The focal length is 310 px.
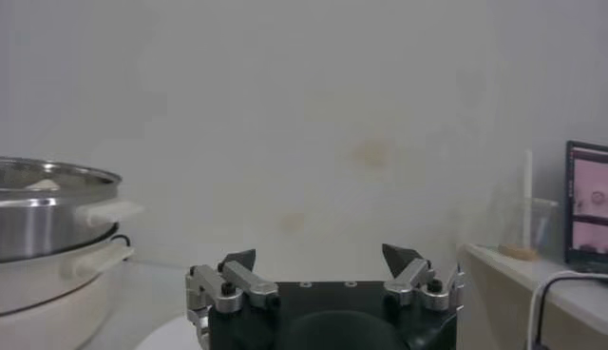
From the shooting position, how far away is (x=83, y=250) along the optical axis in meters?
0.371

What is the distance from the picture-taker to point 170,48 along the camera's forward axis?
68.9 centimetres

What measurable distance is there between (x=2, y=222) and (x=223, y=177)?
15.98 inches

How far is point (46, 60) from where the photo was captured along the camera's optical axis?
2.262 ft

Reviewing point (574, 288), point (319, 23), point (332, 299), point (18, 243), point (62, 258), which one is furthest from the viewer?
point (319, 23)

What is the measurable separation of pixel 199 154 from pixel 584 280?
0.743 m

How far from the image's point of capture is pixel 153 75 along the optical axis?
69.1 cm

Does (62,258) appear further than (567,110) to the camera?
No

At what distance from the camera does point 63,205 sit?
0.346 m

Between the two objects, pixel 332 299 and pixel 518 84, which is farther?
pixel 518 84

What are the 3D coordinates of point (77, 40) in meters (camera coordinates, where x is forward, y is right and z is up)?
(0.690, -0.511, 0.312)

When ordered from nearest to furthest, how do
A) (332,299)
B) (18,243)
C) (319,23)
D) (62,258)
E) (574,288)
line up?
(332,299) → (18,243) → (62,258) → (574,288) → (319,23)

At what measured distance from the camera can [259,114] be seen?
67.8 cm

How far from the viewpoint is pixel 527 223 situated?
612 millimetres

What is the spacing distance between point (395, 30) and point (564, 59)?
0.380m

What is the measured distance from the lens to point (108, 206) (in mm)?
392

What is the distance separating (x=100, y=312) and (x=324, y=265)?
1.416ft

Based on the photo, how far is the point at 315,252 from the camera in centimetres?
70.9

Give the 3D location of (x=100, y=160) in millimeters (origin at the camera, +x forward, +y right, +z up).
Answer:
(696, -463, 46)

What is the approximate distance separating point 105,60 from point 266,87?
14.54 inches

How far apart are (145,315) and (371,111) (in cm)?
57.4

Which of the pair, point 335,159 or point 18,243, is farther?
point 335,159

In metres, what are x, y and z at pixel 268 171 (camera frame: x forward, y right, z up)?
(0.689, -0.083, 0.020)
